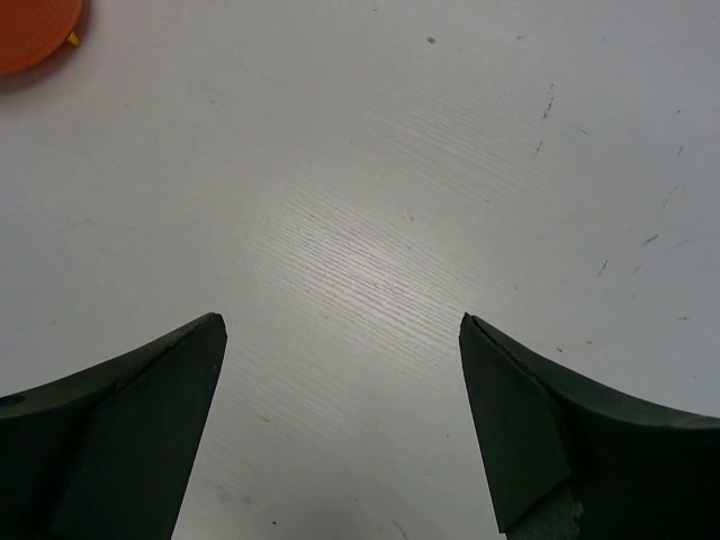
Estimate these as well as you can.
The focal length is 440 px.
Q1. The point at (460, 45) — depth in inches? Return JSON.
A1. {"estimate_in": 14.3}

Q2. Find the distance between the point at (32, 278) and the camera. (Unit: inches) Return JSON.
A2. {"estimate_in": 12.9}

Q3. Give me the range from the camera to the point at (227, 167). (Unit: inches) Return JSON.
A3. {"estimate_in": 13.5}

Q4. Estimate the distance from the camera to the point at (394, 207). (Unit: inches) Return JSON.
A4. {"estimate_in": 13.1}

